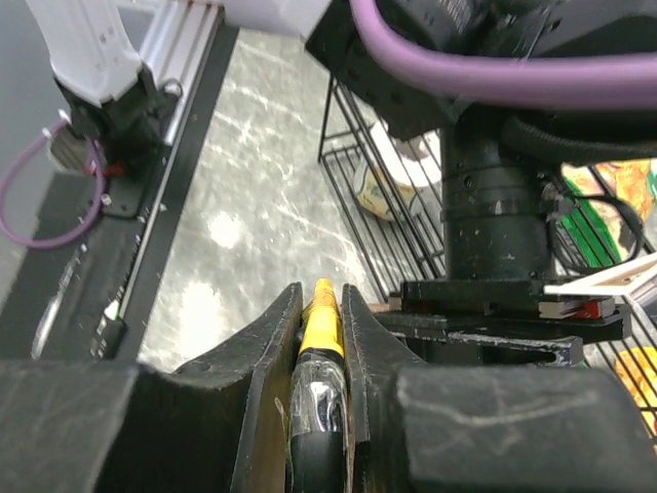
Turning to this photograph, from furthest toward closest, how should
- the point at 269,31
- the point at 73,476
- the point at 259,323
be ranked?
the point at 269,31 > the point at 259,323 > the point at 73,476

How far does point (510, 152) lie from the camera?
194 millimetres

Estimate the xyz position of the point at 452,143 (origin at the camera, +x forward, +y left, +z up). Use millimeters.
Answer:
(209, -60, 52)

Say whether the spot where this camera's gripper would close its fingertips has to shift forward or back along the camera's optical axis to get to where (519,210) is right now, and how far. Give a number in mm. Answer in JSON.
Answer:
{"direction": "forward", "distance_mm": 43}

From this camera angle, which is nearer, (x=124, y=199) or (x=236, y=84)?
(x=124, y=199)

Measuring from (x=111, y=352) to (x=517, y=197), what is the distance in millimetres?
440

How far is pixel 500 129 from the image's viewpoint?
0.193 m

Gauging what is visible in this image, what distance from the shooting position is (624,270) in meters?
0.166

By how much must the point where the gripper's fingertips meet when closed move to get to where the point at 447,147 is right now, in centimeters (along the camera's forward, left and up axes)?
(6.4, -6.4, 7.0)

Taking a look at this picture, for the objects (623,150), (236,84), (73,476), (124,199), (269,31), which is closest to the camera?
(73,476)

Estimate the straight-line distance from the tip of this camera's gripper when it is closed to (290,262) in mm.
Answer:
354

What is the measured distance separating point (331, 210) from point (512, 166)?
1.157ft

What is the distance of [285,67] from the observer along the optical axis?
2.042 ft

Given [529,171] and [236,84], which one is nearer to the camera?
[529,171]

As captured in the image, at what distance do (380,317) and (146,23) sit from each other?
2.114 ft

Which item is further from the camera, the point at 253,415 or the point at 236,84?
the point at 236,84

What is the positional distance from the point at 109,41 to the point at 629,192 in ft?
1.923

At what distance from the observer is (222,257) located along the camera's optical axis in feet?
1.619

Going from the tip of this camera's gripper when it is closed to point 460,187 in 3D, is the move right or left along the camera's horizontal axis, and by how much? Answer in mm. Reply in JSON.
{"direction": "right", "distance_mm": 69}

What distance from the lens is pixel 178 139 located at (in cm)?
55.3

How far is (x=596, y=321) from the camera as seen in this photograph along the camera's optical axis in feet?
0.595

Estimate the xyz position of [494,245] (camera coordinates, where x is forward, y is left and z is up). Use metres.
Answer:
(0.197, -0.077, -0.001)

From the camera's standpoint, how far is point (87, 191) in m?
0.499

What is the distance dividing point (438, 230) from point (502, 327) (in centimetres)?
36.3

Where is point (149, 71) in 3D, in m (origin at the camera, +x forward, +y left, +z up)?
(0.424, 0.198, 0.183)

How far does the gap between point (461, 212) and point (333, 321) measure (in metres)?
0.123

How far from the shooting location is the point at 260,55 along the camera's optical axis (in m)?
0.627
